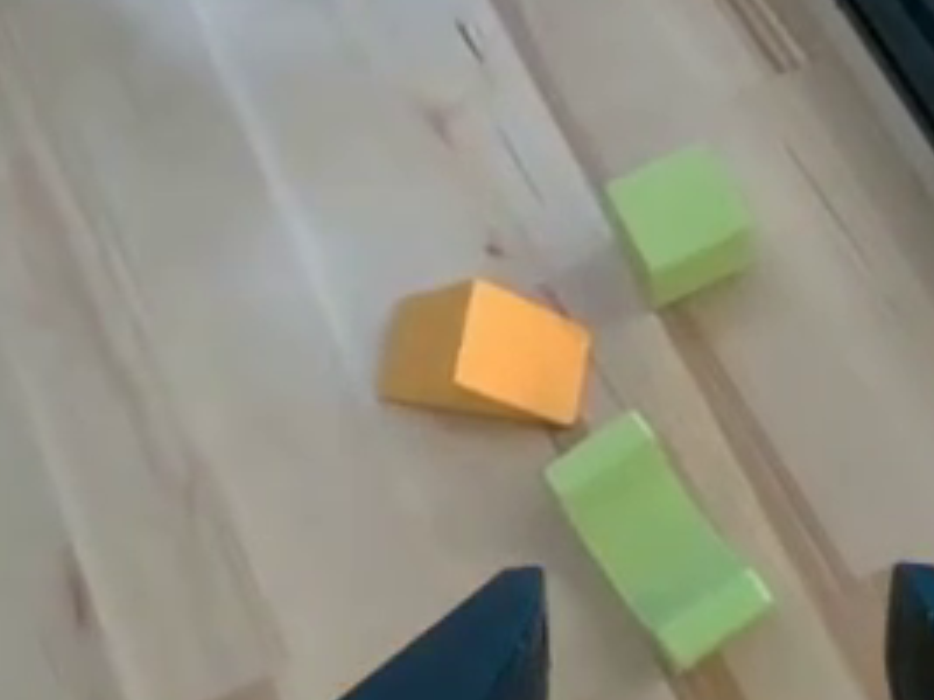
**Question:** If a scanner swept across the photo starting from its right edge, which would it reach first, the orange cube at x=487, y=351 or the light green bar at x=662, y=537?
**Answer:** The light green bar.

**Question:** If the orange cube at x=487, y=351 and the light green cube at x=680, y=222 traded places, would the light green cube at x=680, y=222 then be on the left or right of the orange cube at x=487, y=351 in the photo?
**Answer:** Left.

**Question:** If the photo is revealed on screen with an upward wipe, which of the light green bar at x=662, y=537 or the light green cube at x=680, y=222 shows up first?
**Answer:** The light green bar.

